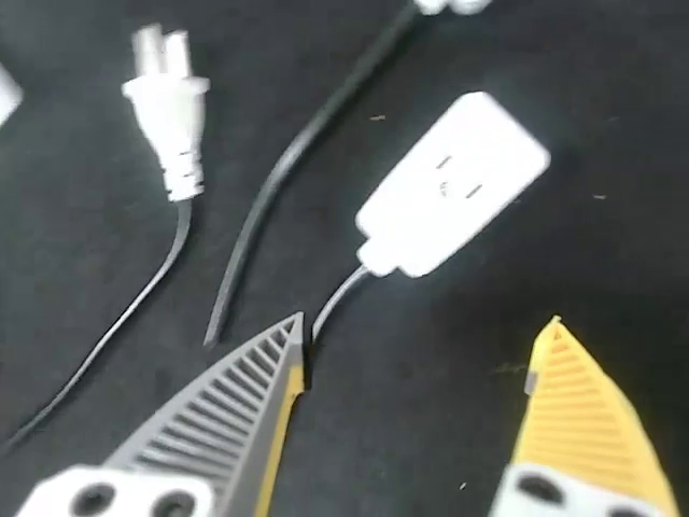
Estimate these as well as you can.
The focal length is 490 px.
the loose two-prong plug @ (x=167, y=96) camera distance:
159 mm.
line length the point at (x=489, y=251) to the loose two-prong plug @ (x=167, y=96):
116 mm.
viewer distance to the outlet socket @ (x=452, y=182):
142 mm.
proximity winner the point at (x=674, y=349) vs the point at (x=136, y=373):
The point at (x=674, y=349).
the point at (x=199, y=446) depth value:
84 mm.
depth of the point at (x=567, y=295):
157 mm.
